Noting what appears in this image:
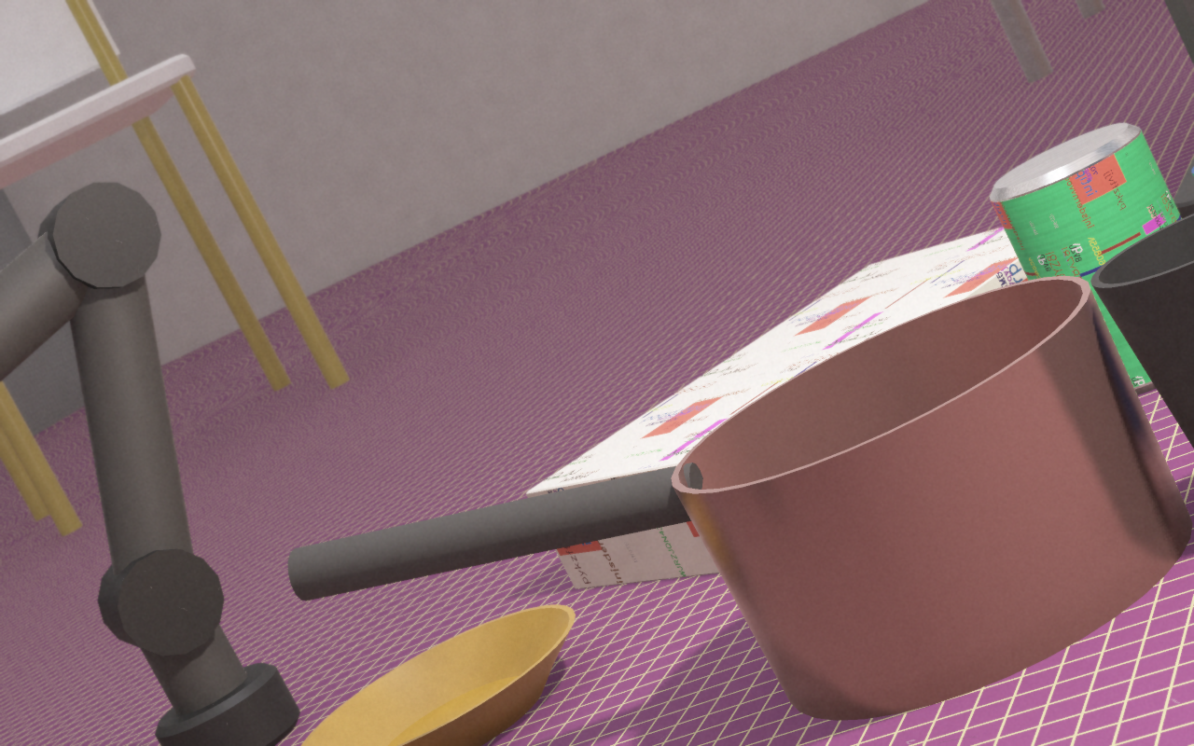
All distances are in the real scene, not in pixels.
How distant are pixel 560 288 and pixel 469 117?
7.388ft

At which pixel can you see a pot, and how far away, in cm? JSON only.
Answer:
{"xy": [886, 521], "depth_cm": 72.1}

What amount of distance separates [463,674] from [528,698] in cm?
9.0

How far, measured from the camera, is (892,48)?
3597 millimetres

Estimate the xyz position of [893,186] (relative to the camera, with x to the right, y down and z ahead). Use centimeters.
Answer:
(27.7, -17.4, 200.1)

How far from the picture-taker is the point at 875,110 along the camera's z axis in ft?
9.020

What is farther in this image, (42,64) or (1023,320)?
(42,64)

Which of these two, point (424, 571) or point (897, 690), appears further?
point (424, 571)

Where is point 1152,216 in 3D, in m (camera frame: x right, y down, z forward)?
(0.248, -0.070, 0.955)

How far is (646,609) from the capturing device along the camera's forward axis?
102.9 centimetres

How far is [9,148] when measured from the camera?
259.3 centimetres

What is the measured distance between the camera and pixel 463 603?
1229mm

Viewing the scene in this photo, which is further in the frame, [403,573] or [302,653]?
[302,653]

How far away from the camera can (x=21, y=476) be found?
9.729 ft

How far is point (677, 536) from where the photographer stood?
3.405 ft

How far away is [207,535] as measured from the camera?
2.010m

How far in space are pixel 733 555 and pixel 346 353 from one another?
2.384m

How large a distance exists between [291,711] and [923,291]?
401 mm
